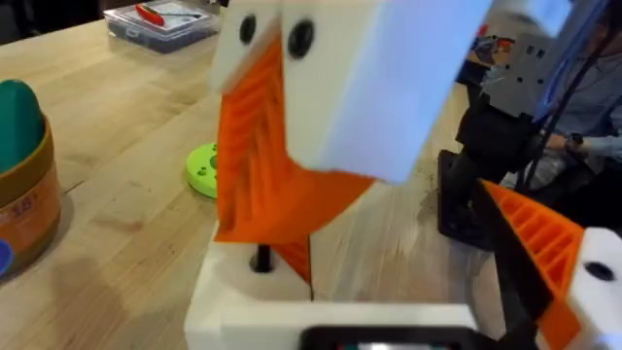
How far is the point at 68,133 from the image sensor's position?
0.424 meters

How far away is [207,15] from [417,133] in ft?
2.581

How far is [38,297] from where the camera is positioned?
0.883ft

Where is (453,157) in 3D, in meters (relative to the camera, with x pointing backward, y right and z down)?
(-0.572, 0.235, -0.033)

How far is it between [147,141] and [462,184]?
40.8 centimetres

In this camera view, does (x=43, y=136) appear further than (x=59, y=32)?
No

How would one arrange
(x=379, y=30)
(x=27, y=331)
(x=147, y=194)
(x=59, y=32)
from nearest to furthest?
(x=379, y=30) → (x=27, y=331) → (x=147, y=194) → (x=59, y=32)

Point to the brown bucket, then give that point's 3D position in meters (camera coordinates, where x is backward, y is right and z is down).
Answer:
[24, 195], at (-0.247, -0.198, 0.012)

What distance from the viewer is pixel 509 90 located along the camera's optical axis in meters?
0.380

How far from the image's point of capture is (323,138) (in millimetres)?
92

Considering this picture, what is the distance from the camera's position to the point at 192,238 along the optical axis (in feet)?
1.127

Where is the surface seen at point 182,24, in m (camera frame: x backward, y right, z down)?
(-0.686, -0.244, -0.298)

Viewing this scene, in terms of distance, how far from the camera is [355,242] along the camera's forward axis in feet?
1.270

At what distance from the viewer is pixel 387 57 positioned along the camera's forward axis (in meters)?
0.088

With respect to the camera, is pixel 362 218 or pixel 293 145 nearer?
pixel 293 145

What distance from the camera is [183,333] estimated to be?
0.272 m

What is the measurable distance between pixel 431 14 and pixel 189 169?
1.132ft

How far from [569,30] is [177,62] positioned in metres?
0.576
